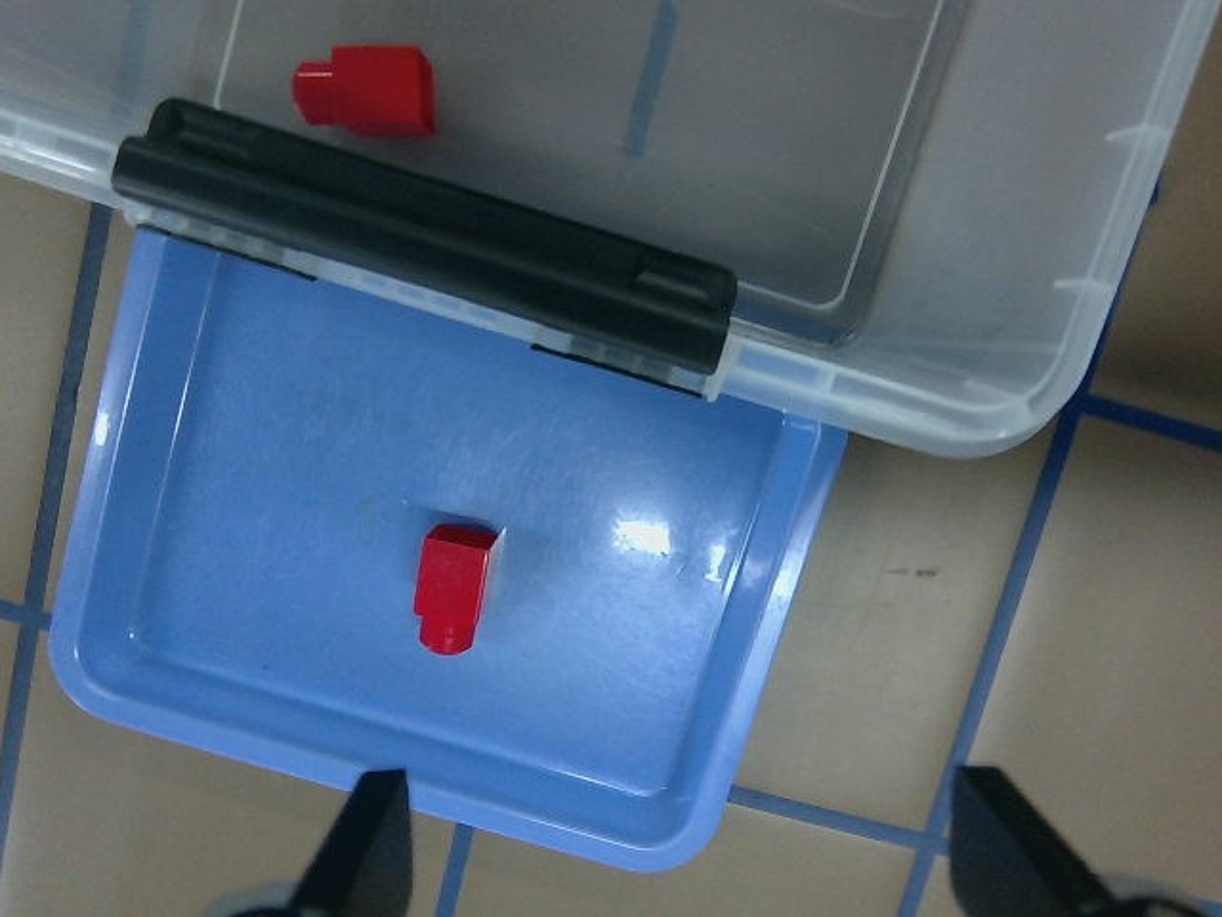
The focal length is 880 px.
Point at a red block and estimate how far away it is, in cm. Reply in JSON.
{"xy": [455, 554], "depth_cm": 41.1}
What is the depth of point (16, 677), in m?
0.445
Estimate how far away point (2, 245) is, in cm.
41.6
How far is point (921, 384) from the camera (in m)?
0.265
